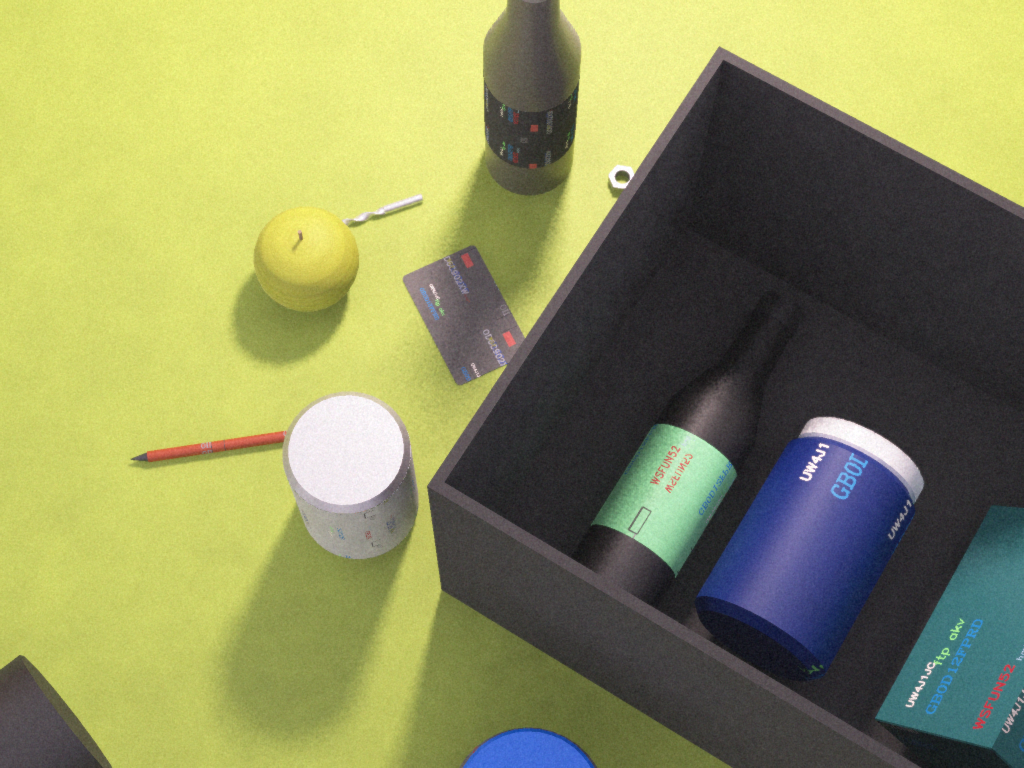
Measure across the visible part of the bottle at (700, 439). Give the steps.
Real size ≈ 5.8 cm
Endpoints: (660, 415), (742, 465)
Apparent size = sqrt((742 - 660)^2 + (465 - 415)^2) = 96 px
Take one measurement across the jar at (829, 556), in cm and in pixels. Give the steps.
Real size ≈ 8.4 cm
Endpoints: (748, 511), (875, 582)
Apparent size = sqrt((875 - 748)^2 + (582 - 511)^2) = 145 px
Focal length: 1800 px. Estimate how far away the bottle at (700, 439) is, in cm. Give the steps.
Depth = focal length * real size / apparent size = 1800 * 5.8 / 96 = 108.8 cm
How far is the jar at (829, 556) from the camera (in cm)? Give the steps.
Depth = focal length * real size / apparent size = 1800 * 8.4 / 145 = 104.3 cm
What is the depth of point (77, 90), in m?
1.236
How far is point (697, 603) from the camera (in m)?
1.061
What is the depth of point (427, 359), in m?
1.168
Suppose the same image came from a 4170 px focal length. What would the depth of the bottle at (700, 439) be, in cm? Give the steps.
Depth = focal length * real size / apparent size = 4170 * 5.8 / 96 = 251.9 cm
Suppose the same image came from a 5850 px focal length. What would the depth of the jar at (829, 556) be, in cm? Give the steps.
Depth = focal length * real size / apparent size = 5850 * 8.4 / 145 = 338.9 cm
